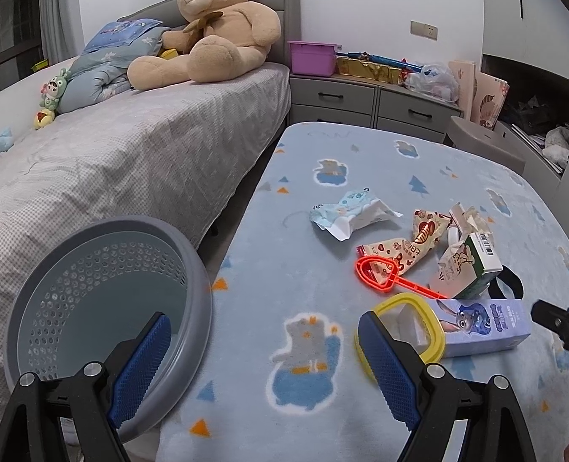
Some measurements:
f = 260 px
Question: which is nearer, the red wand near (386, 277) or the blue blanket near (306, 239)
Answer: The red wand

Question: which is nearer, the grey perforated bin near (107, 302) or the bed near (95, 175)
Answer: The grey perforated bin

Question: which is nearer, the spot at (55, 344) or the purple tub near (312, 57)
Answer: The spot at (55, 344)

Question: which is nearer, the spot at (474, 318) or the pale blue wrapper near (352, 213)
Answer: The spot at (474, 318)

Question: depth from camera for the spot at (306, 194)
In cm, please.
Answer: About 35.5 cm

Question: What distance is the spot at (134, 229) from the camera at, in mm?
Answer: About 276 mm

